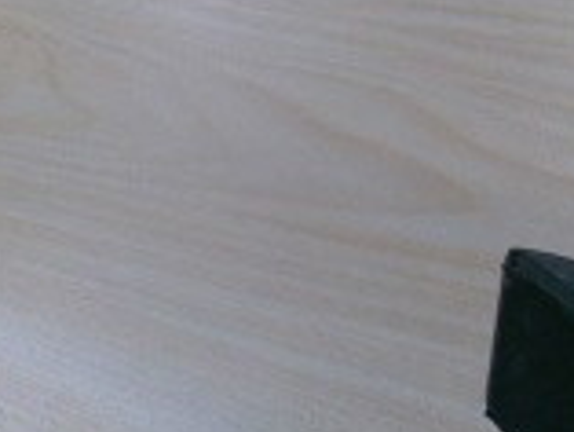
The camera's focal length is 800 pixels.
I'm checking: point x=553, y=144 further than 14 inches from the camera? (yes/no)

no

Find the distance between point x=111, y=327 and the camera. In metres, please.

I'd say 0.163 metres.

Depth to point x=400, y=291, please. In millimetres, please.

Depth: 166 millimetres.

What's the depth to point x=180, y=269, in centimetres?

Somewhere near 17.2 centimetres.

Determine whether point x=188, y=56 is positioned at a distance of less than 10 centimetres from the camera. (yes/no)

no

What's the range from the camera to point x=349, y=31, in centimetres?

21.6 centimetres from the camera.

